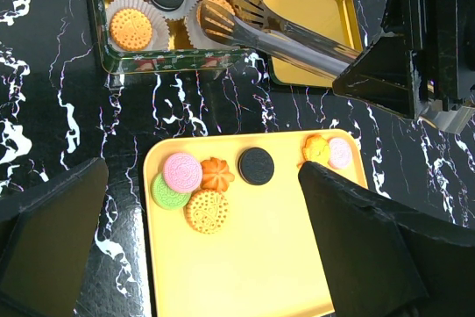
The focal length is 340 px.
Q: If the green cookie at (168, 199) started tipping sideways toward the black disc at (256, 165), which side of the green cookie at (168, 199), right or left as the camera sees it, would need a brace?
A: right
Q: To shift the view from the green cookie at (168, 199) toward the black disc at (256, 165), should the camera pan right or left?
A: right
